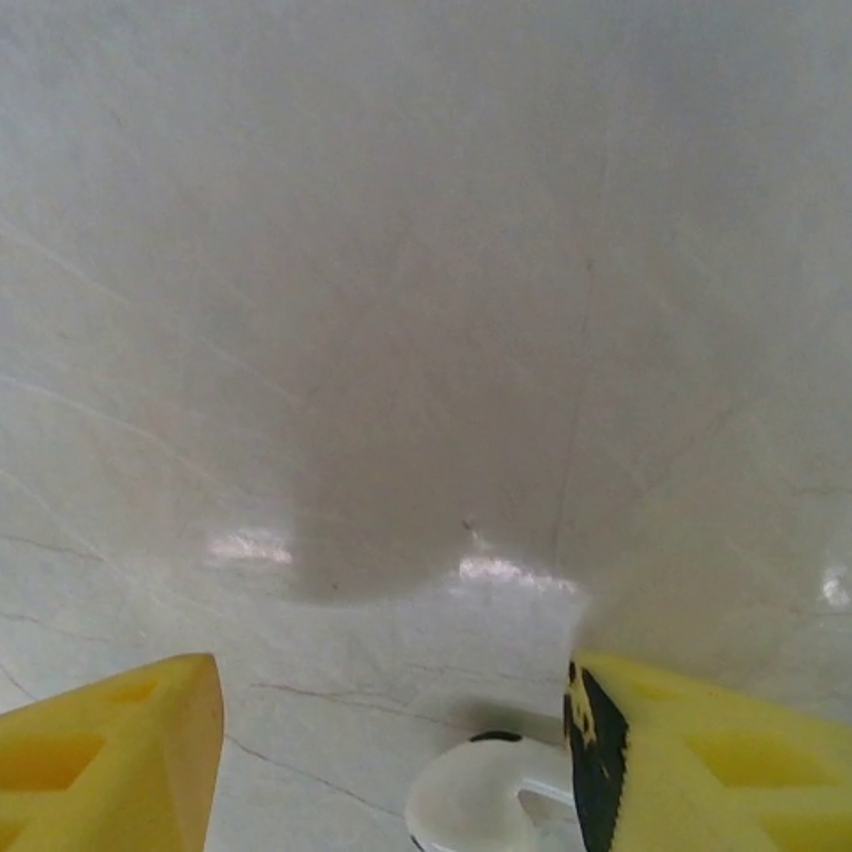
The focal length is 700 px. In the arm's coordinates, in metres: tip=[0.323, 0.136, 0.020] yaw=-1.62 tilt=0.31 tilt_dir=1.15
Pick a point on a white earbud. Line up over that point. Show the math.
White earbud: pixel (481, 801)
Going straight down, the gripper lands at: (408, 651)
Offset right in the image ≈ 0.012 m
Offset up in the image ≈ -0.020 m
Image right, in the arm's axes = (cos(yaw), sin(yaw)) = (cos(-1.62), sin(-1.62)) = (-0.049, -0.999)
Image up, in the arm's axes = (-sin(yaw), cos(yaw)) = (0.999, -0.049)
Move = offset right · image right + offset up · image up = 0.012 · (-0.049, -0.999) + (-0.020) · (0.999, -0.049) = (-0.021, -0.011) m
New position = tip + move = (0.323, 0.136) + (-0.021, -0.011) = (0.302, 0.125) m
Length of the move = √((-0.021)² + (-0.011)²) = 0.024 m
Already lined up (within 0.02 m)? 0.024 ≥ 0.02, so no
